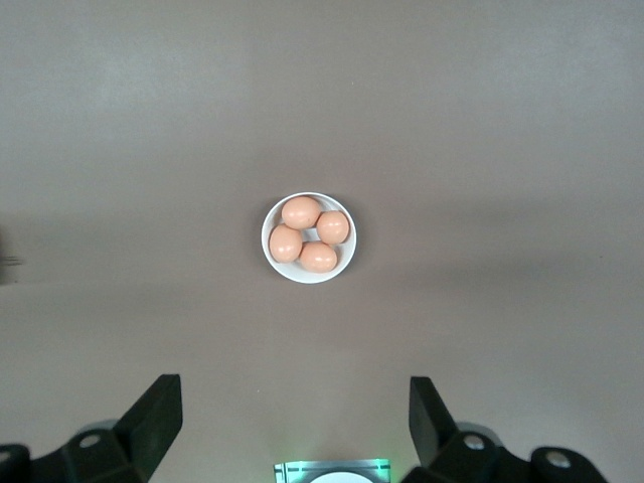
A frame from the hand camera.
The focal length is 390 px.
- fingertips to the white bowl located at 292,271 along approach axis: 34 cm.
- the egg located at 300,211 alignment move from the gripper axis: Left 2 cm and up 6 cm.
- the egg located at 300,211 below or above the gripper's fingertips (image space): Above.
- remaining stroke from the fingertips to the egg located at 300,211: 32 cm.
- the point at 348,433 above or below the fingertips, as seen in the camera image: Below.
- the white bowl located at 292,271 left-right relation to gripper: Left.
